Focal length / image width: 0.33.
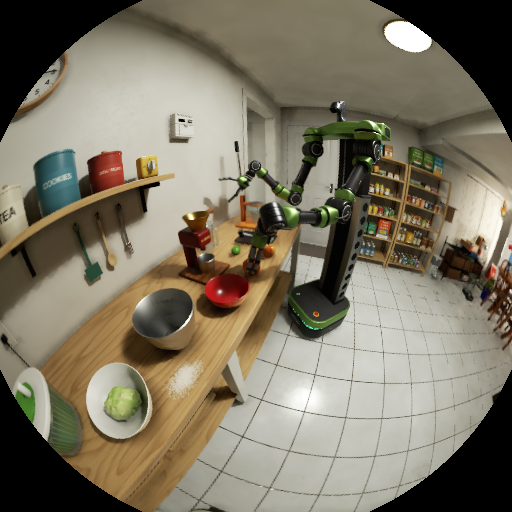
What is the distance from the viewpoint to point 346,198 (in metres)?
0.61

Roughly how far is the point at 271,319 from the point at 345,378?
77.9cm

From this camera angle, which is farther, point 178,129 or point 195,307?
point 178,129

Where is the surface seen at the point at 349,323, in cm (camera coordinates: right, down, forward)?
(91.2, 65.8, 138.0)

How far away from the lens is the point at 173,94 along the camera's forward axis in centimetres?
52.1

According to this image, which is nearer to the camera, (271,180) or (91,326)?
(91,326)

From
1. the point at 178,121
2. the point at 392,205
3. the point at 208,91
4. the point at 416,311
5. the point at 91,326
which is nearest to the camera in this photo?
the point at 91,326

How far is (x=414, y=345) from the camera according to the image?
965 mm

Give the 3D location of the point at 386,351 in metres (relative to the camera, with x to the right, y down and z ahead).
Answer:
(1.177, 0.861, 1.023)

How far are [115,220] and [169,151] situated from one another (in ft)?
1.45

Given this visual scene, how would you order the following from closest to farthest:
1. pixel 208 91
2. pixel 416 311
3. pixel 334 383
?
pixel 208 91
pixel 334 383
pixel 416 311

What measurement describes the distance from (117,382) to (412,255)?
3.69 m

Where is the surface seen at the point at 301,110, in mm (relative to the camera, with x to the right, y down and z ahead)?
(696, -2225, 1835)

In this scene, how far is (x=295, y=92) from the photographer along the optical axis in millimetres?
1342

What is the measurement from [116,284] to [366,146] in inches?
50.86

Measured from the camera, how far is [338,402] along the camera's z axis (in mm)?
762

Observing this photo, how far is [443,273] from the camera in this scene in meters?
1.65

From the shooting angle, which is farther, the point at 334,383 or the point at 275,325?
the point at 275,325

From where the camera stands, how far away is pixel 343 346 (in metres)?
1.18

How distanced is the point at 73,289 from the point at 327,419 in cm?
154.2

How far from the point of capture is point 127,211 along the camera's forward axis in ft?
1.85

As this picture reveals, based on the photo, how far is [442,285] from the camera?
5.121 feet

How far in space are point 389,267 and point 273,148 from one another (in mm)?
2565
